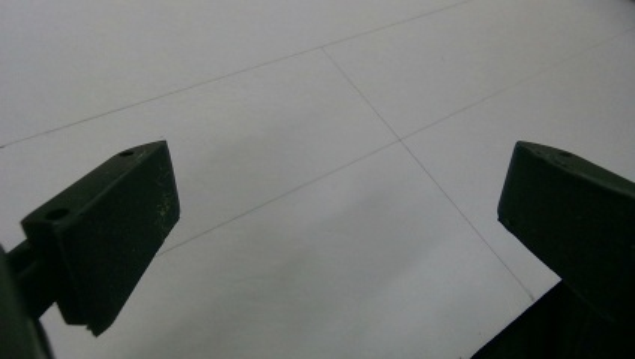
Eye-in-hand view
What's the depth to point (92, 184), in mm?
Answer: 65
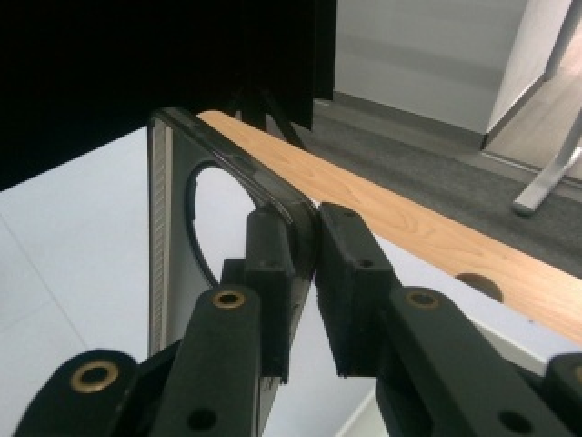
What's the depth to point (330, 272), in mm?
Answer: 89
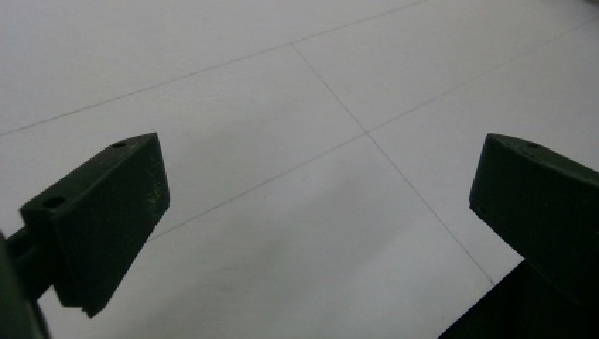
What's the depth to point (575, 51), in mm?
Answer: 270
